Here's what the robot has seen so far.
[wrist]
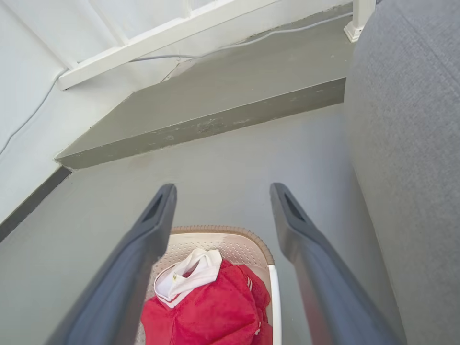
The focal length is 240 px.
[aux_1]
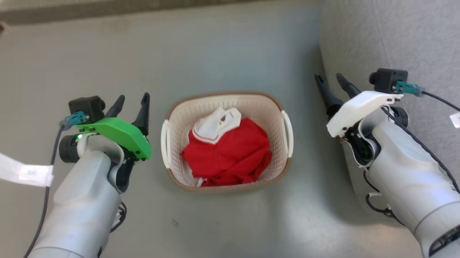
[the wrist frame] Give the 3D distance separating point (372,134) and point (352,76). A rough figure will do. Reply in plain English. The distance is about 10 centimeters.
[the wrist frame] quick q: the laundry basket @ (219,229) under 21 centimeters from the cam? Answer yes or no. No
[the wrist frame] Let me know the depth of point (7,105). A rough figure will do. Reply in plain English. 60 centimeters, roughly.
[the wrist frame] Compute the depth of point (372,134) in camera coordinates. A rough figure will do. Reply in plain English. The depth is 25 centimeters.
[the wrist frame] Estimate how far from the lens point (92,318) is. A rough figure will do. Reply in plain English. The camera is 5 centimeters from point (92,318).
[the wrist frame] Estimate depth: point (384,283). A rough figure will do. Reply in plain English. Roughly 35 centimeters from the viewpoint.
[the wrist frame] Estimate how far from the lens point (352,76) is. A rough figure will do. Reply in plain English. Estimated at 30 centimeters.
